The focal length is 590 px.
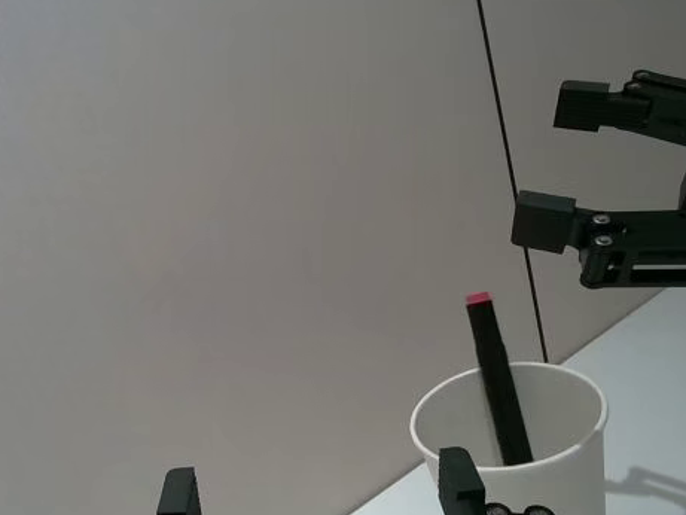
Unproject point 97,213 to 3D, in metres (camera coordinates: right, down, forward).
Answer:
(-0.126, -0.023, 0.293)

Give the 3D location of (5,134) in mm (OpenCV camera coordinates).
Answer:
(-160, -58, 267)

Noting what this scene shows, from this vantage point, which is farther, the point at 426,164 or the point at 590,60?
the point at 590,60

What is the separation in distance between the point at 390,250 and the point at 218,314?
129 mm

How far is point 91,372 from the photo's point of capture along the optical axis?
294 millimetres

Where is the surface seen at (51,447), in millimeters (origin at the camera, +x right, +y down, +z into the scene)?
(-149, 97, 283)

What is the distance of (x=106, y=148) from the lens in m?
0.294

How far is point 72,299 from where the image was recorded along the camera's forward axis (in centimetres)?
28.7

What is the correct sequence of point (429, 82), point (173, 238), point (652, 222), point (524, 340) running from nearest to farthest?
point (652, 222) < point (173, 238) < point (429, 82) < point (524, 340)

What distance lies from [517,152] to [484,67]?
69mm

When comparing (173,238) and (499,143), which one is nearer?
(173,238)

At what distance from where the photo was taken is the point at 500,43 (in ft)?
1.457

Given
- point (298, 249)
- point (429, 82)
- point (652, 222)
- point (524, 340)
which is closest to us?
point (652, 222)

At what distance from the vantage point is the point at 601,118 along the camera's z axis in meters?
0.254

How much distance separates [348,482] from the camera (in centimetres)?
39.1

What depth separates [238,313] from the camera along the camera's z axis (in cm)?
34.0

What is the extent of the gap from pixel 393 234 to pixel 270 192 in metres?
0.097

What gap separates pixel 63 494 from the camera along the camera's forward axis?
287mm

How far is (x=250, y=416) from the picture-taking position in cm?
34.7

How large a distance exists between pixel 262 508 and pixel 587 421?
0.644ft

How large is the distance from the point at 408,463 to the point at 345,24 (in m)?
0.300

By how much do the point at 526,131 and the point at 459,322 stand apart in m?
0.156

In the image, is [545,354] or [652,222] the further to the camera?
[545,354]
